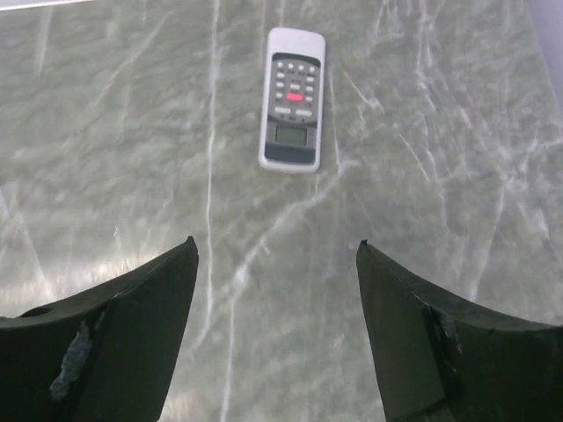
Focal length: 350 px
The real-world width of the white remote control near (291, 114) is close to 5 cm.
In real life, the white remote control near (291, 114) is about 13 cm long.
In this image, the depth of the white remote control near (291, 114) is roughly 31 cm.
